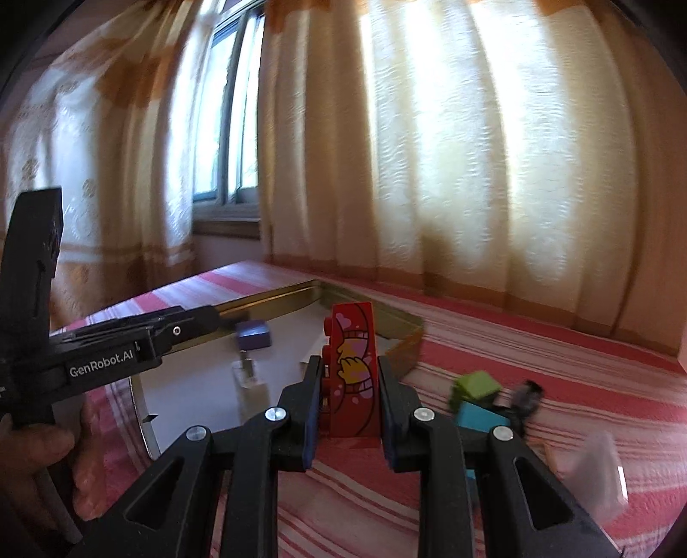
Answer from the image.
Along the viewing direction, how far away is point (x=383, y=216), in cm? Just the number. 47.1
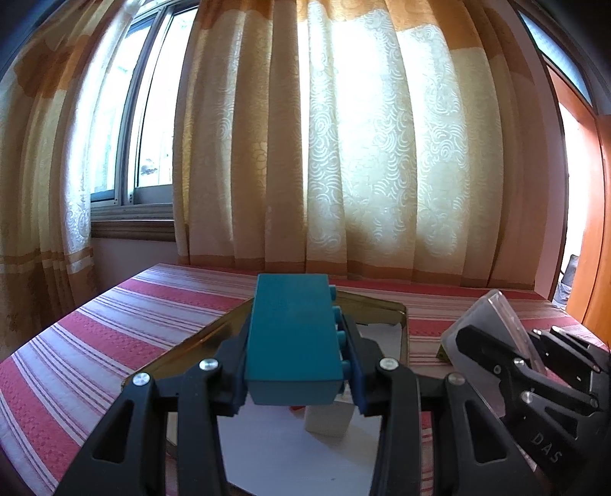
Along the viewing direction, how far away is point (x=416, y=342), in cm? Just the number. 29.2
